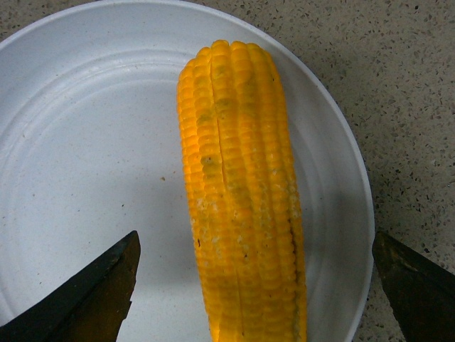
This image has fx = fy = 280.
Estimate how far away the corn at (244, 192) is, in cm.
10.9
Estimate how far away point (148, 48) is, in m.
0.142
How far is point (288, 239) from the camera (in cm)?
10.4
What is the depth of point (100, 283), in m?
0.074
